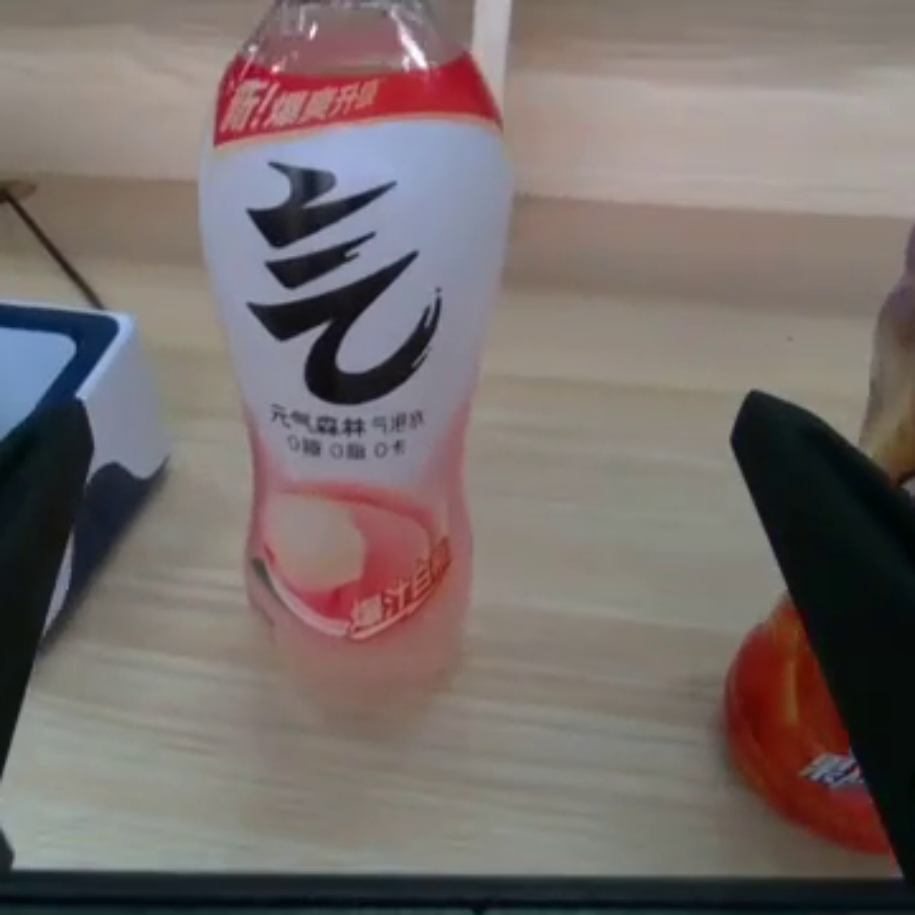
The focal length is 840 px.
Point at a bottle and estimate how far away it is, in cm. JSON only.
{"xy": [357, 181], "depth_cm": 14.5}
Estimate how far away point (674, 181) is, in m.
0.511
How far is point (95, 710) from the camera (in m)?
0.252
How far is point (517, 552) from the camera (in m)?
0.298
